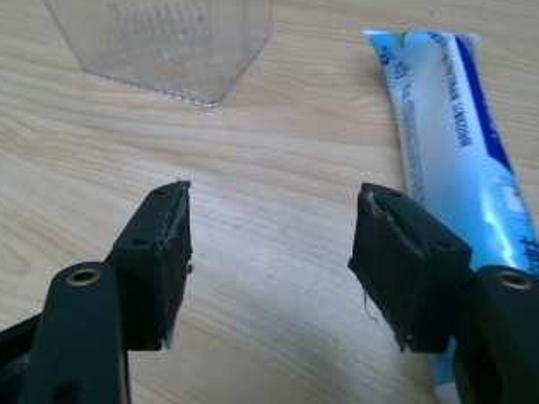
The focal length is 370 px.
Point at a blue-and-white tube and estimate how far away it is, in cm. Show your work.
Pixel: (461, 177)
Edges: (408, 179), (503, 149)
Size in the image = sqrt((503 - 408)^2 + (179 - 149)^2) = 100 px
Real size ≈ 3.5 cm
Distance = focal length * real size / size in the image = 370 * 3.5 / 100 = 12.9 cm
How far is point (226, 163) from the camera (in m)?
0.181
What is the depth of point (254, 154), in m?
0.183
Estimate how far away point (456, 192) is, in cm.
12.5
